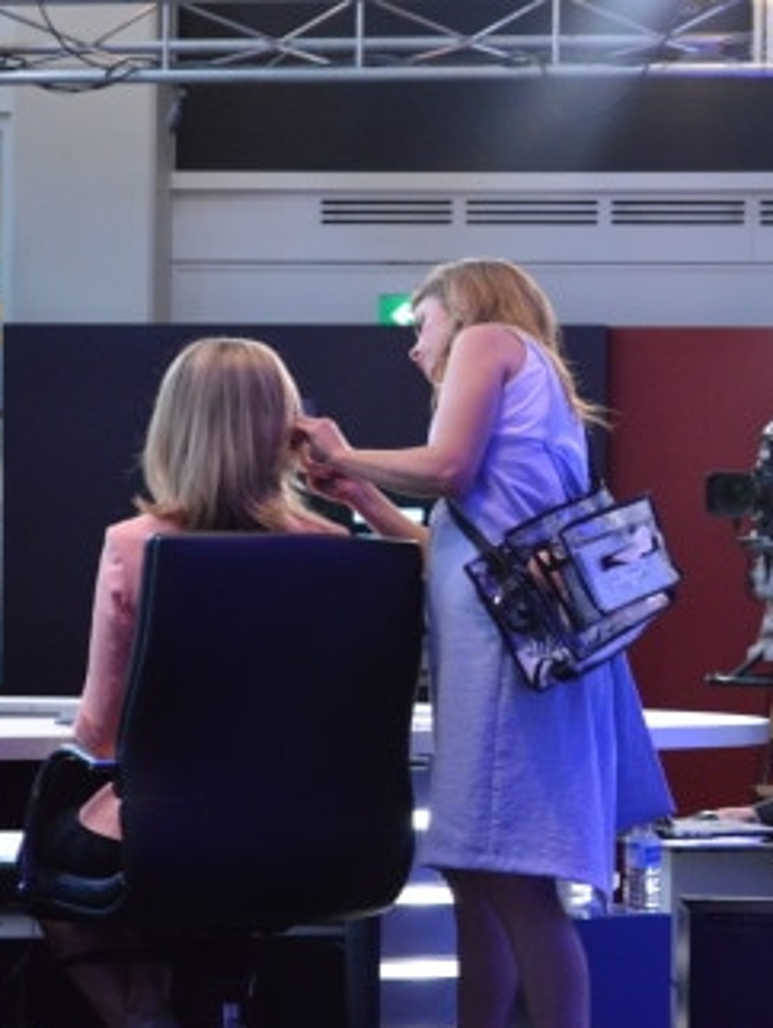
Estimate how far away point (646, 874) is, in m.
8.03
